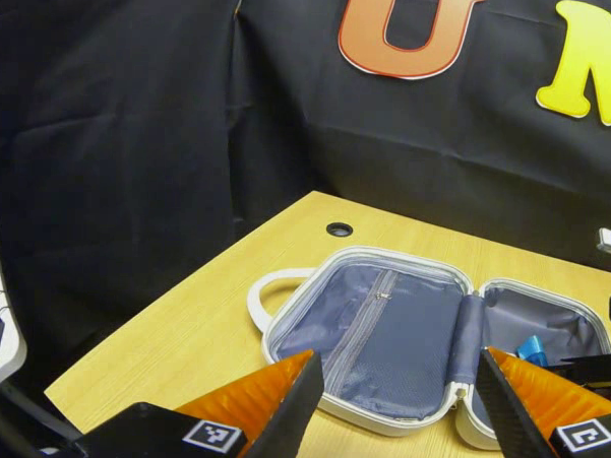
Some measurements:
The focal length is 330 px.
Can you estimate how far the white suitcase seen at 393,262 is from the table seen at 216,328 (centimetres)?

26.6

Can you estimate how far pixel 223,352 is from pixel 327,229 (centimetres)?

35.4

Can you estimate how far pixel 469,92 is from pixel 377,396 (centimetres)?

58.3

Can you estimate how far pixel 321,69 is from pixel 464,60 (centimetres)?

30.2

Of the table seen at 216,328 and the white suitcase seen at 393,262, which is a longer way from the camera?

white suitcase

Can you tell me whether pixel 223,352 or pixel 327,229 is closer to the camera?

pixel 223,352

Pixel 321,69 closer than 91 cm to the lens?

Yes.

